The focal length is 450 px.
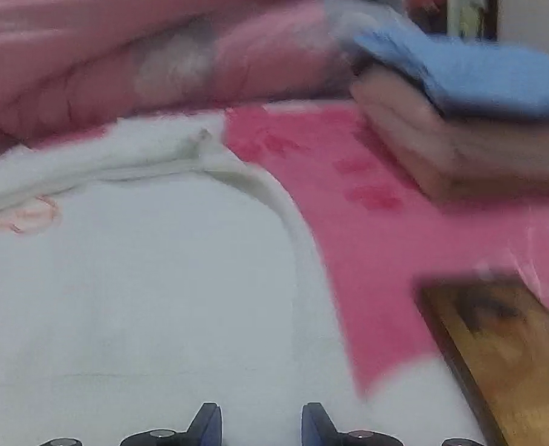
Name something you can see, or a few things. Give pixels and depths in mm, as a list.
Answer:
- phone [533,375]: 156 mm

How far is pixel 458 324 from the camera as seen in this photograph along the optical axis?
0.639 ft

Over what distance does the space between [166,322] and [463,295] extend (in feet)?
0.488

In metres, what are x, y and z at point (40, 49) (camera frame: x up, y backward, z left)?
(0.283, -0.593, 0.350)

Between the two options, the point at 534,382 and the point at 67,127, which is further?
the point at 67,127

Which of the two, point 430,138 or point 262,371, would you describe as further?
point 430,138

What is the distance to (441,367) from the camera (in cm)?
17.7

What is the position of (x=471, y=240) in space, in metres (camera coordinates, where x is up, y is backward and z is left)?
(-0.008, -0.284, -0.133)

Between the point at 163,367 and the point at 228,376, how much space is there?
28 mm

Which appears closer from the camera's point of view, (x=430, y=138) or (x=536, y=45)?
(x=430, y=138)

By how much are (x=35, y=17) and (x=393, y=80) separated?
20.99 inches

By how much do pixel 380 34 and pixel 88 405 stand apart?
40.4cm

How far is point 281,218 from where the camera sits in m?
0.315

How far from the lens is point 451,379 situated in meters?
0.169

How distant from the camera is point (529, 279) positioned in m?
0.232

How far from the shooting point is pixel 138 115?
0.708 m

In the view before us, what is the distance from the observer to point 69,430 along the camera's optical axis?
0.142 meters

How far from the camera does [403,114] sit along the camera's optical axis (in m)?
0.392
